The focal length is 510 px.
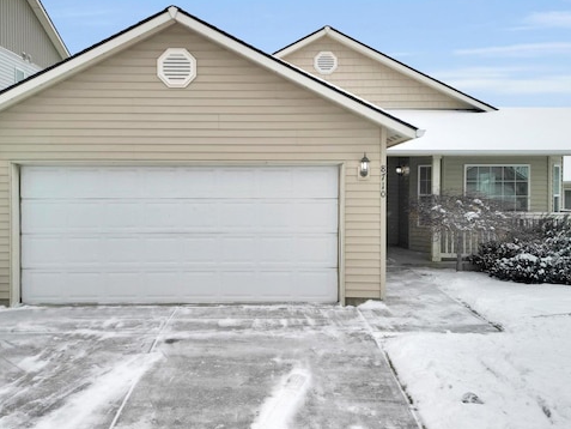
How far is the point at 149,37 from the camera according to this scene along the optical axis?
8135mm

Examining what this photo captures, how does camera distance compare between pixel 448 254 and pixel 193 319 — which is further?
pixel 448 254

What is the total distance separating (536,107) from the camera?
51.1 ft

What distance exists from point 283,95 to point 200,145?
1.59 meters

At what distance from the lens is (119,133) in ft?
26.8

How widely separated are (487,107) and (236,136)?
9.77 meters

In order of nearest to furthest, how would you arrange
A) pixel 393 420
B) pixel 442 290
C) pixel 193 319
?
pixel 393 420 < pixel 193 319 < pixel 442 290

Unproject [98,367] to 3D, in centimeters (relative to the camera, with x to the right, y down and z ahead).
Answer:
(-210, 171, 570)

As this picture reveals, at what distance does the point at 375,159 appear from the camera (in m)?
8.38

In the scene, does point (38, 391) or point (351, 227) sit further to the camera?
point (351, 227)

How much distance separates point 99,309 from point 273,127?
4078 mm

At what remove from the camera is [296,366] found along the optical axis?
579 centimetres

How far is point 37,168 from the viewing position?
27.2ft

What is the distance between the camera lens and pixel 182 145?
325 inches

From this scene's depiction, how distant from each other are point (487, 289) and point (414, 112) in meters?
6.90

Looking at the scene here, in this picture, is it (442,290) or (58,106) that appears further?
(442,290)

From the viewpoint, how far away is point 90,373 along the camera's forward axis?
18.2 ft

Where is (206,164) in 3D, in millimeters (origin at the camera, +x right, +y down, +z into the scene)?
(-1311, -826, 8352)

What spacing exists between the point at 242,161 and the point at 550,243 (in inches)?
251

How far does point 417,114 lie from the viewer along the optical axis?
1454 cm

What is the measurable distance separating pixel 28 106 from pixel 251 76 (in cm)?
368

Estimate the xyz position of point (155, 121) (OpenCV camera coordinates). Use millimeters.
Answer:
(-2133, -1518, 8176)

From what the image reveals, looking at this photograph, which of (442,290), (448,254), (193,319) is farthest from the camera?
(448,254)
